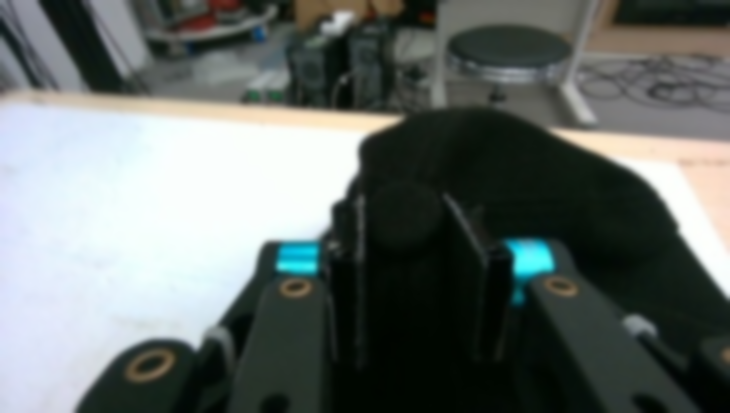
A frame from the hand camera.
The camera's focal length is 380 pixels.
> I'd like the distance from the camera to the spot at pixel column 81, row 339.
Somewhere near 0.7 feet.
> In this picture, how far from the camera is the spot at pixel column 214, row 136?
Roughly 1.3 feet from the viewpoint.
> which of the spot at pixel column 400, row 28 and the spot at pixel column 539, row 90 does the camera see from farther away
The farther one is the spot at pixel column 400, row 28.
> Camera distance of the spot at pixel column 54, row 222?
Around 1.0 feet.
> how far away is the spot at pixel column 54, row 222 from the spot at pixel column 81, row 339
Approximately 0.5 feet.
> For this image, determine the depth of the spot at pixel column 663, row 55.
Around 6.7 feet.
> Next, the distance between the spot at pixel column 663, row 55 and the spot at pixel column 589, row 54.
The distance is about 1.2 feet.
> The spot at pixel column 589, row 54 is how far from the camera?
Approximately 6.9 feet.
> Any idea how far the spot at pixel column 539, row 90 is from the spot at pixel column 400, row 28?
Roughly 4.3 feet in a straight line.
